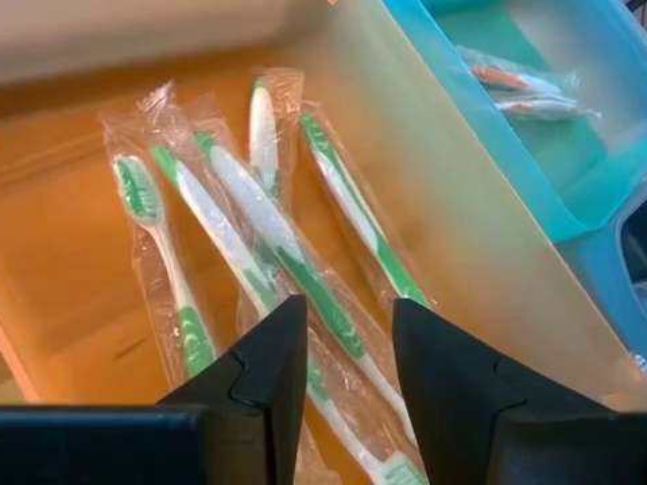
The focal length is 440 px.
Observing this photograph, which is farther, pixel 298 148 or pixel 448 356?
pixel 298 148

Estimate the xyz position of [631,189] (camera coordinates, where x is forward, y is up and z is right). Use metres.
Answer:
(0.229, 0.028, 0.159)

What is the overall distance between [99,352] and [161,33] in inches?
5.30

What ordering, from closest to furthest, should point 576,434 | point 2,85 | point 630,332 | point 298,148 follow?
point 576,434 < point 2,85 < point 630,332 < point 298,148

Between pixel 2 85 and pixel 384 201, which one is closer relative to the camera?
pixel 2 85

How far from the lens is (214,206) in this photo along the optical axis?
17.5 cm

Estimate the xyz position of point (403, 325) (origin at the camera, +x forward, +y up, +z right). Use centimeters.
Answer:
(9.3, -1.8, 1.7)

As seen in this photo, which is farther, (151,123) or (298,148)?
(298,148)

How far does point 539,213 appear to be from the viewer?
20.8 cm

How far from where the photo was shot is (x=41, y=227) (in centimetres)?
15.6

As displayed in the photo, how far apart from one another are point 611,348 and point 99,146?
228 millimetres

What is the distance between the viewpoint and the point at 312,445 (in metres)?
0.170

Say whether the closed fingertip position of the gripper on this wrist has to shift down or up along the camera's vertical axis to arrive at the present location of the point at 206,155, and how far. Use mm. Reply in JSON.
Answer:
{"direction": "up", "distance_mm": 57}

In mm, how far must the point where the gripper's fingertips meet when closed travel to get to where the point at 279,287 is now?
74

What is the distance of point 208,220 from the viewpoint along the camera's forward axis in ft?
0.560

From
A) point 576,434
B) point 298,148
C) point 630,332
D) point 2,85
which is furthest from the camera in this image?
point 298,148

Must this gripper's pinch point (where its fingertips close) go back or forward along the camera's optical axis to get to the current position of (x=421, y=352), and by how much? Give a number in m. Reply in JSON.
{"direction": "back", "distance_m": 0.025}

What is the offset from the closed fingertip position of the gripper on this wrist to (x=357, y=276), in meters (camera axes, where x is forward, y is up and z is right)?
(0.102, 0.003, 0.010)

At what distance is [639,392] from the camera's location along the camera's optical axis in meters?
0.182

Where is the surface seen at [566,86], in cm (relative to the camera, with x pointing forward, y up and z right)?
(38.3, 13.5, 21.0)

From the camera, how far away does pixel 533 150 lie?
0.334m

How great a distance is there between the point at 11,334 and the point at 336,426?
0.120 meters

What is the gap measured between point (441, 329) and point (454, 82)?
0.549 ft

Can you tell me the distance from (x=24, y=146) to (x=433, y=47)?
0.187 meters

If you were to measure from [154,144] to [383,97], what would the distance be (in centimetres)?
11.0

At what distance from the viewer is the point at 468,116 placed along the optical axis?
8.53 inches

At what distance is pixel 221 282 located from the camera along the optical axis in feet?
0.582
